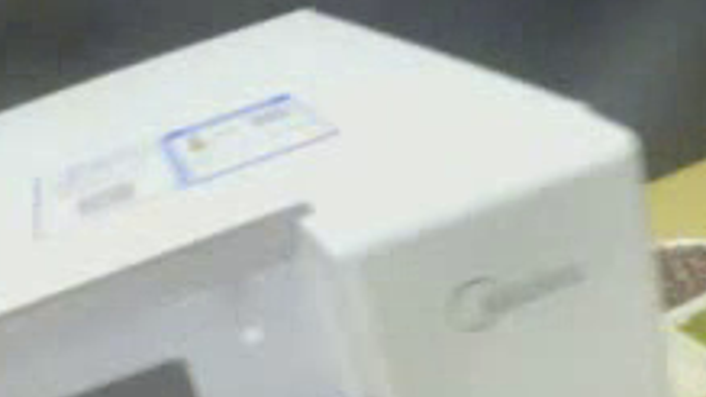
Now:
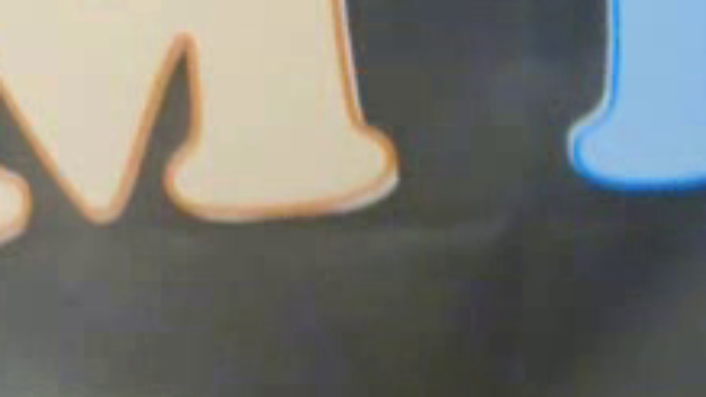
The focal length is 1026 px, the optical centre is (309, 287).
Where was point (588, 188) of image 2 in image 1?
out of view
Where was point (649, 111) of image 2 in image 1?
out of view
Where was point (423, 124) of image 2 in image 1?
out of view
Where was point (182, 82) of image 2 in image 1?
out of view
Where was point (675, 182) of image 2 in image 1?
out of view
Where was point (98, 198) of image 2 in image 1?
out of view
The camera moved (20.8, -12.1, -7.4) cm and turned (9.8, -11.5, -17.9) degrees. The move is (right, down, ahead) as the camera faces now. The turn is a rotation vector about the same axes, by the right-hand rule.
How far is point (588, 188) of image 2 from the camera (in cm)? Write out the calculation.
Same point in image 1: out of view, so can't triangulate
Depth ≈ 66.3 cm
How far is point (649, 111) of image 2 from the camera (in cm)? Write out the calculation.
Same point in image 1: out of view, so can't triangulate
Depth ≈ 64.7 cm
